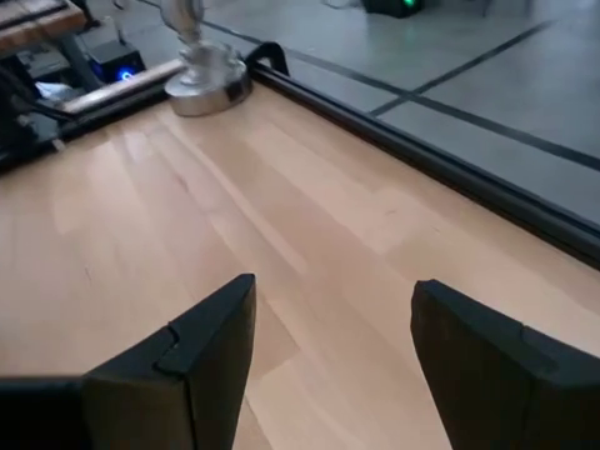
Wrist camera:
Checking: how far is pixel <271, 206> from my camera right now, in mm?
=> 401mm
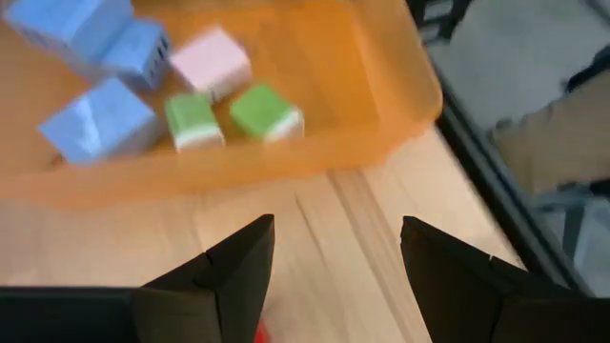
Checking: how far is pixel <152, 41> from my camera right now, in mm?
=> 215mm
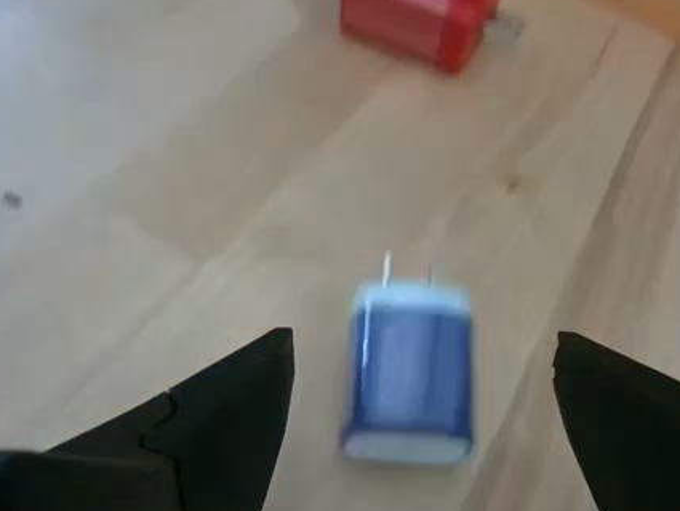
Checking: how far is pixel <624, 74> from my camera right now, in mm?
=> 221mm
